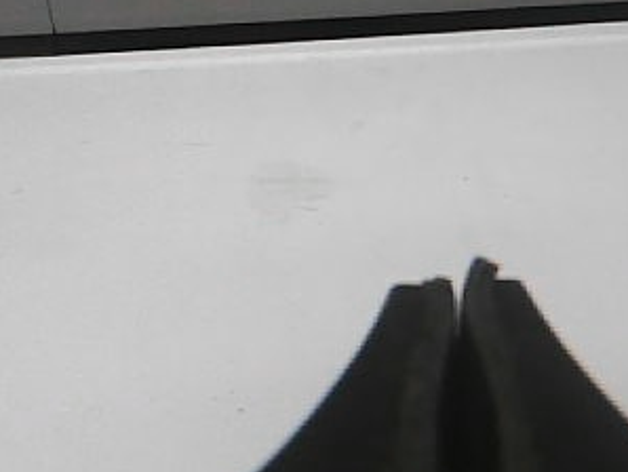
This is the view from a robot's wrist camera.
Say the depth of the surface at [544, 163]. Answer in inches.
19.7 in
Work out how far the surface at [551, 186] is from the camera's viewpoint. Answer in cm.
48.8 cm
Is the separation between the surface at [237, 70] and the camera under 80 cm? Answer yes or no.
yes
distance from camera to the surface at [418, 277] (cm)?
44.8 cm
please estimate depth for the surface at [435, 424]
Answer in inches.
3.6 in
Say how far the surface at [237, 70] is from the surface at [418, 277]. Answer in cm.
18.9 cm
